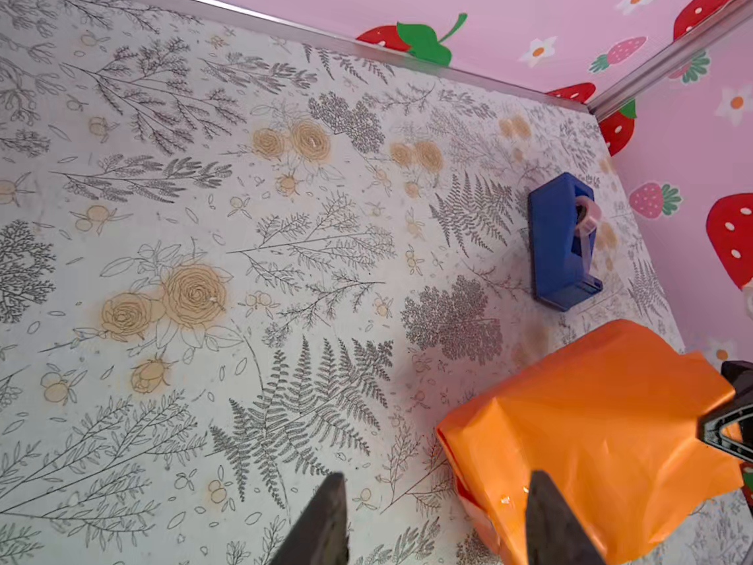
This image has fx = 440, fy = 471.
What's the spacing between the jaw tips and the parcel at (x=593, y=428)? In m, please. Number only.
Answer:
0.25
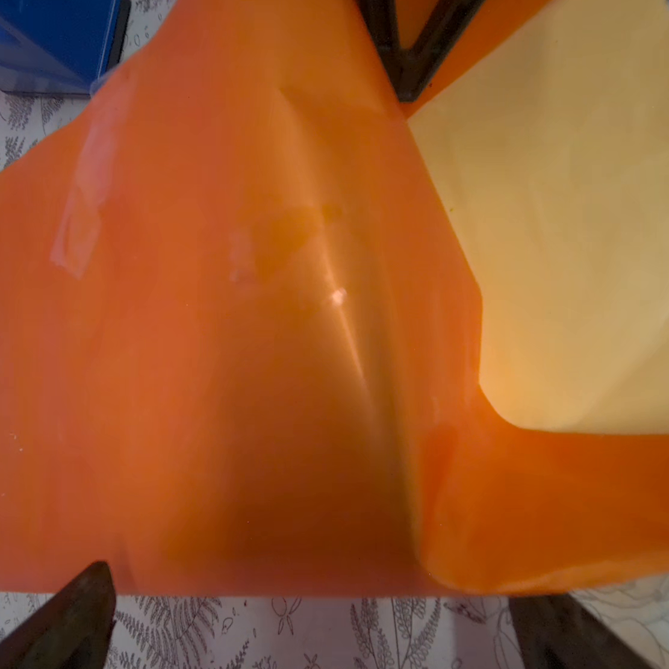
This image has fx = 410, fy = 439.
What's the spacing between the jaw tips and the blue tape dispenser at (x=15, y=34)? In m, please. Number only.
Answer:
0.29
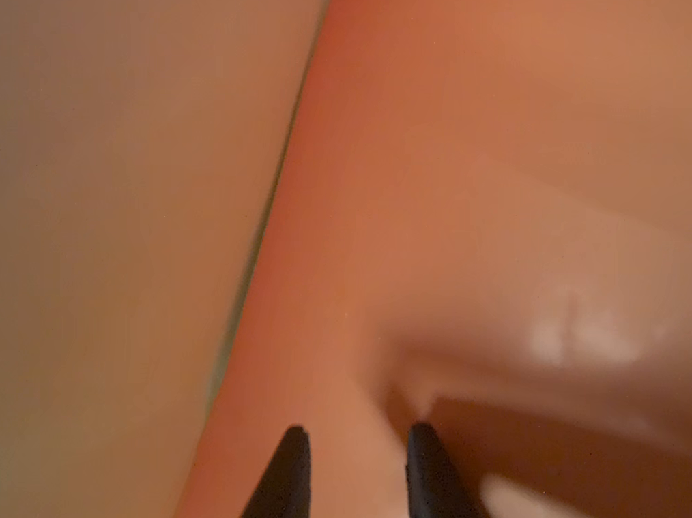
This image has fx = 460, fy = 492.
What's the spacing between the jaw tips and the glossy paper at (x=635, y=78)? In m, please. Number only.
Answer:
0.08
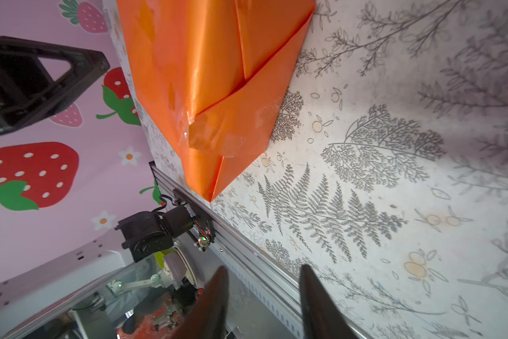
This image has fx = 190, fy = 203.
What's the spacing between the jaw tips and the wrapping paper at (x=201, y=59)? In m, please. Number only.
Answer:
0.11
